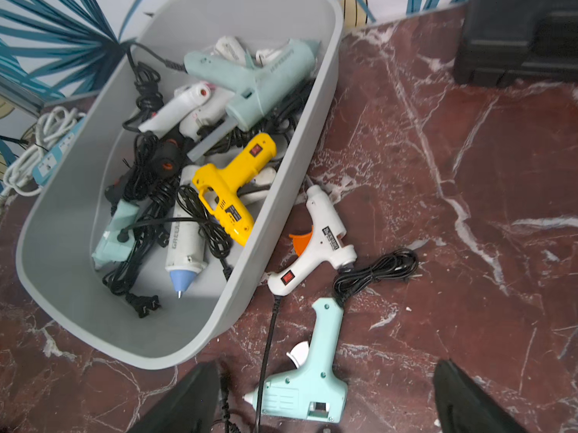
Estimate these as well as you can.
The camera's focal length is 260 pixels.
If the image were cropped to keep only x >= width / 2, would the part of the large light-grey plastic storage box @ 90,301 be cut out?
Yes
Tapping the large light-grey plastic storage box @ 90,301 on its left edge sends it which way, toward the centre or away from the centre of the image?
Toward the centre
